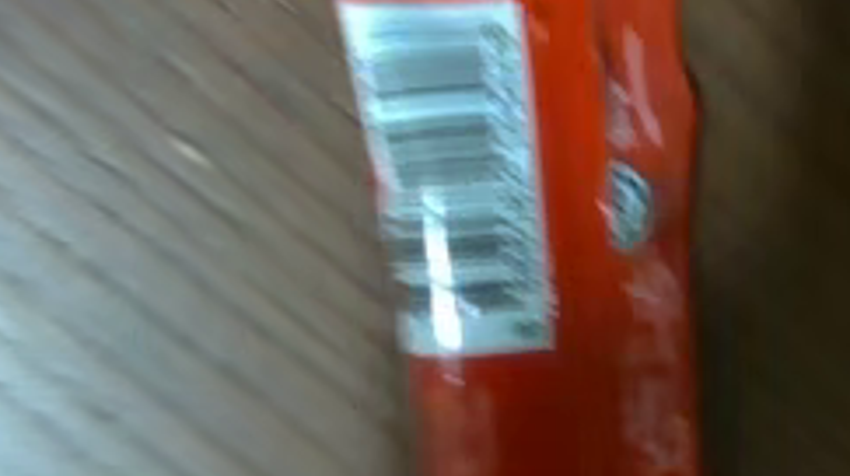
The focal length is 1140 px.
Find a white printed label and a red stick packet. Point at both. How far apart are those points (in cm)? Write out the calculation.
White printed label: pixel (442, 61), depth ~ 9.8 cm
Red stick packet: pixel (512, 12), depth ~ 9.8 cm
Difference across the image ~ 0.7 cm
Depth difference = 9.8 - 9.8 = 0.0 cm
Straight-line distance = sqrt(difference across the image**2 + depth difference**2) = sqrt(0.7**2 + 0.0**2) = 0.7 cm
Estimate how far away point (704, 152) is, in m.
0.118
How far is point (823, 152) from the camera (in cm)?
12.1
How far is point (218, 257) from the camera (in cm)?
11.1
